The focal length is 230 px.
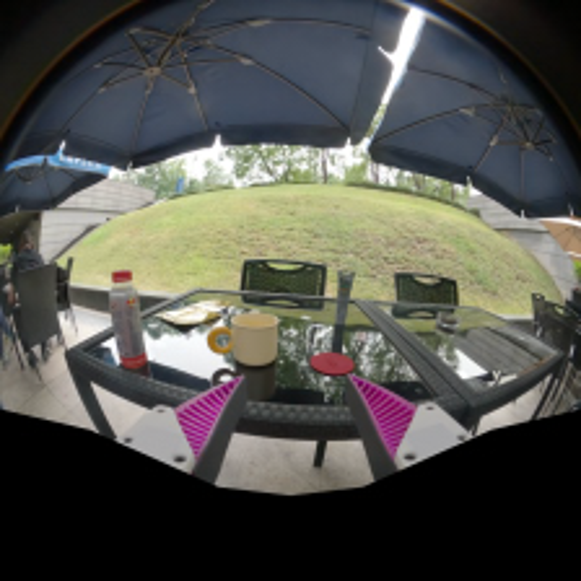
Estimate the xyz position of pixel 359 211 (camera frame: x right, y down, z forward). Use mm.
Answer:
(1453, -1672, 4482)

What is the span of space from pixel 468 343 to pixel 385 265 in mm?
3241

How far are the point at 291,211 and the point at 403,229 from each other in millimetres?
2345

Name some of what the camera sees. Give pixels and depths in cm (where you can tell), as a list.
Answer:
- handle (213,341): 38.8 cm
- red cap (123,276): 30.2 cm
- grassy slope (312,229): 412.0 cm
- glass-topped patio table (390,333)

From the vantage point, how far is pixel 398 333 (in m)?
0.601

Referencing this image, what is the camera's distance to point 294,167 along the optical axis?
15.840 ft

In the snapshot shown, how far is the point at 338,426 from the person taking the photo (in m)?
0.250

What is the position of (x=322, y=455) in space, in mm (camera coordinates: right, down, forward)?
(145, 747, 815)

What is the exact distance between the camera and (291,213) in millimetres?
4417

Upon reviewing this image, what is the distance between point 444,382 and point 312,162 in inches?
215.13

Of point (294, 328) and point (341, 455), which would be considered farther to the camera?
point (341, 455)

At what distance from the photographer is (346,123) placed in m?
1.466

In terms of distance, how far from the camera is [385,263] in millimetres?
3575

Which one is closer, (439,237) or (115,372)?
(115,372)

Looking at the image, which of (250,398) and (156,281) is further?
(156,281)

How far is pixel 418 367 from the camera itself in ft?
1.327

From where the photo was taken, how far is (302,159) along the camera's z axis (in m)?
4.754

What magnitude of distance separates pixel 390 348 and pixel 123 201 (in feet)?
24.433
